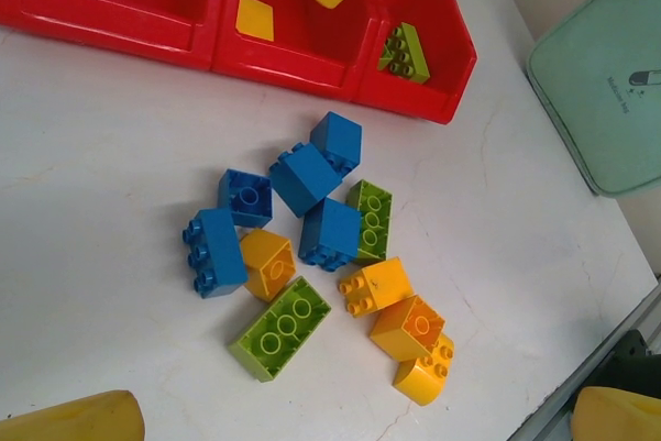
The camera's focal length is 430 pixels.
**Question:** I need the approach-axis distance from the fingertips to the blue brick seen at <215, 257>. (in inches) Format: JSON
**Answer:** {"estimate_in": 6.1}

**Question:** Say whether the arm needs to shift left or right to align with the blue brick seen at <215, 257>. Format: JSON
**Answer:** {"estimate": "left"}

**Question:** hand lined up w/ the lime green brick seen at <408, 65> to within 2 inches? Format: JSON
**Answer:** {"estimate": false}

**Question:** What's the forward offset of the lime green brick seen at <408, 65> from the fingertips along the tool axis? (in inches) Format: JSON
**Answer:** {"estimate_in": 15.5}

